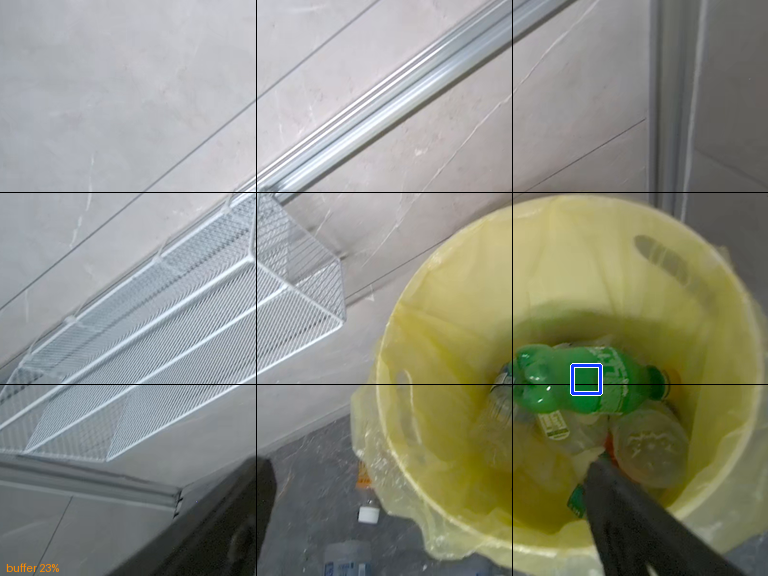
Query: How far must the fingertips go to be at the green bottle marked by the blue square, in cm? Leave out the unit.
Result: 25.8
